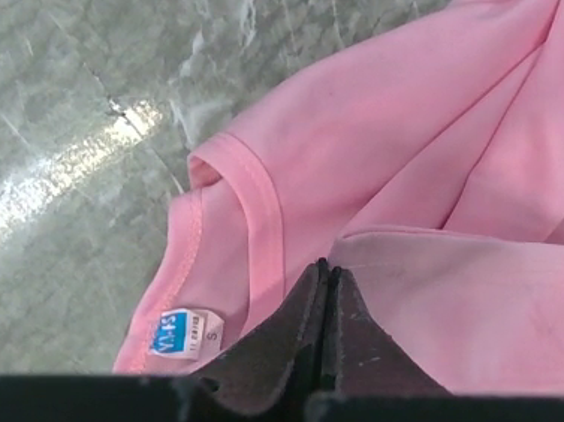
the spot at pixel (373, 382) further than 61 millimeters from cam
Yes.
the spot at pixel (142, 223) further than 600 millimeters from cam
No.
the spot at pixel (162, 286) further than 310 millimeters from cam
No.
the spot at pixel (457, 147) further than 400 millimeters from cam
No.
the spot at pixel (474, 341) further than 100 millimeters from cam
Yes.
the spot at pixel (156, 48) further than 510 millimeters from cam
No.
